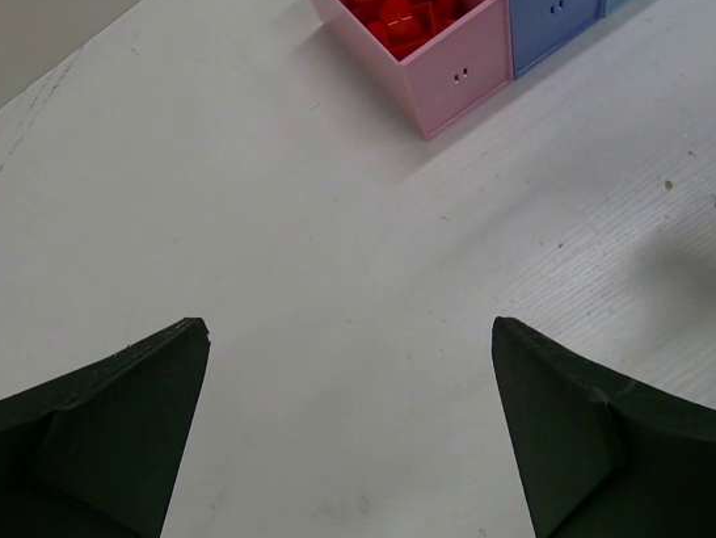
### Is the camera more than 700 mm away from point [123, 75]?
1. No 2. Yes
1

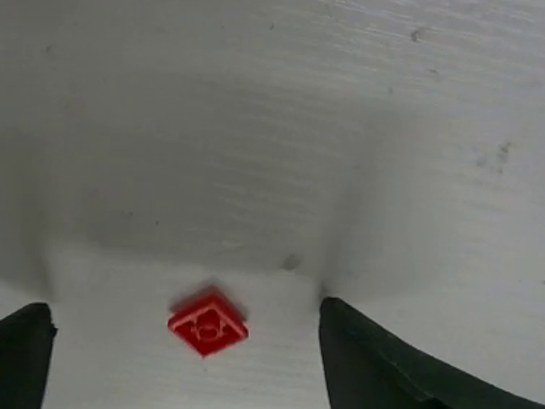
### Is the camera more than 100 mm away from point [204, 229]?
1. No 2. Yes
2

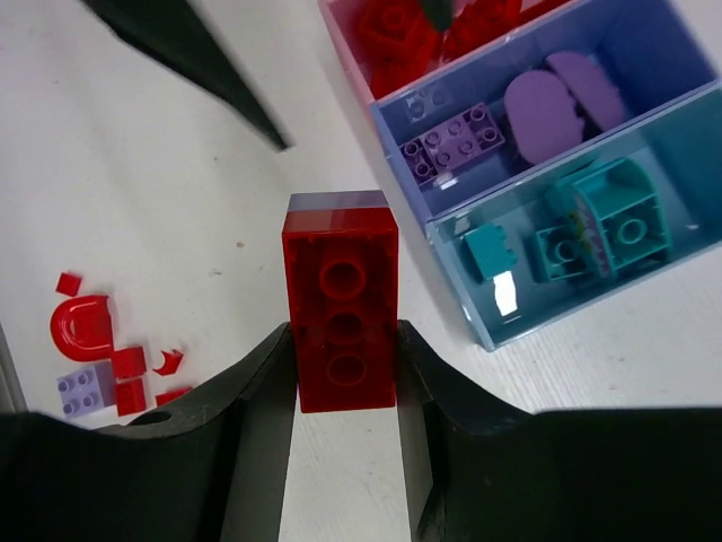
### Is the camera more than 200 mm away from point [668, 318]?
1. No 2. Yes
2

